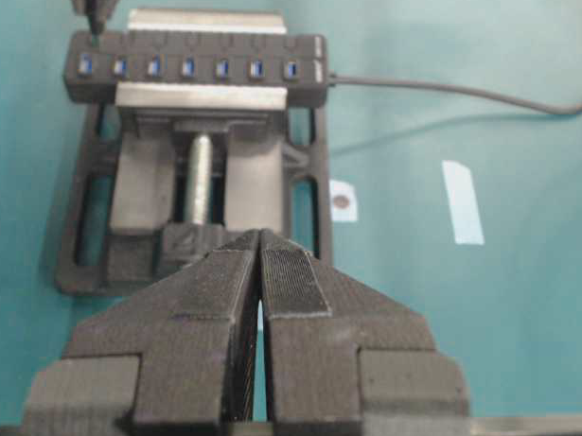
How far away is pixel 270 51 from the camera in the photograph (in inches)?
14.97

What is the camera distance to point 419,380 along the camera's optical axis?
76 mm

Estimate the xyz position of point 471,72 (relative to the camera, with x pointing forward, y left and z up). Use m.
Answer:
(0.453, -0.135, 0.109)

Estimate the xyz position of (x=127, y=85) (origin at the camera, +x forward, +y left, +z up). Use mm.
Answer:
(358, 98, 79)

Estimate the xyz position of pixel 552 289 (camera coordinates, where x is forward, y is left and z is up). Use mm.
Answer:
(367, -158, -44)

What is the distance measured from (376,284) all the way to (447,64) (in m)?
0.19

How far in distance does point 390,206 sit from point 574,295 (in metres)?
0.12

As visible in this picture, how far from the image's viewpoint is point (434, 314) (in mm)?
354

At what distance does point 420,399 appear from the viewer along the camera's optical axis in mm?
74

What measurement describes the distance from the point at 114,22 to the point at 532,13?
1.093 ft

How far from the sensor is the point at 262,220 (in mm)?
353

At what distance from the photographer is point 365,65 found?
450mm

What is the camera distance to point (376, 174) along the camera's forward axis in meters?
0.40

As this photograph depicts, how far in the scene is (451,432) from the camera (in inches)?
2.83

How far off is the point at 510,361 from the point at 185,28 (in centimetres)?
28.6

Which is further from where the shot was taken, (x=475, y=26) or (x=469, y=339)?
(x=475, y=26)

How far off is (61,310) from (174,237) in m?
0.09

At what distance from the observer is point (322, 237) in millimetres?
367

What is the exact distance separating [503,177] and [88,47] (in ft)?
0.93
